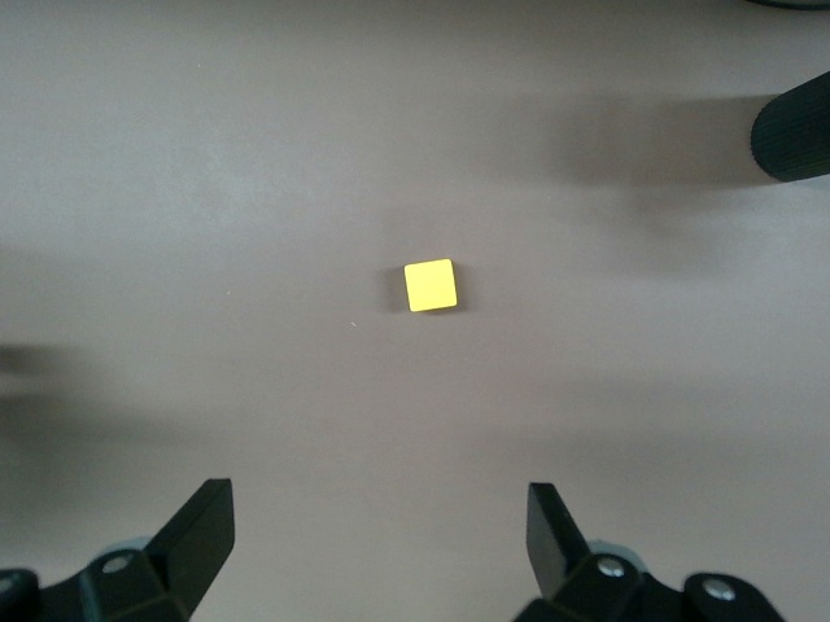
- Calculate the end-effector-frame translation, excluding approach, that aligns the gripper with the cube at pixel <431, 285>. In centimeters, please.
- 2.8 centimetres to the right, 4.6 centimetres up
